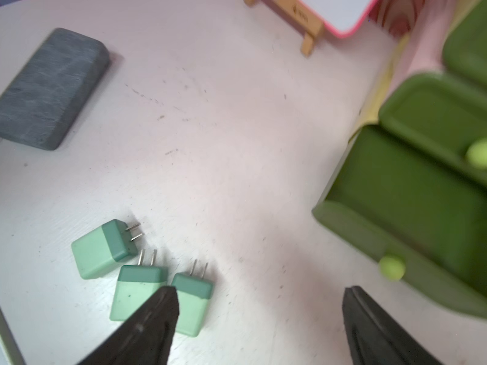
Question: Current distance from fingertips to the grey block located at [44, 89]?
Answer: Approx. 370 millimetres

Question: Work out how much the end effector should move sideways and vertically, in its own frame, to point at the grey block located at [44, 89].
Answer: Left 289 millimetres, up 71 millimetres

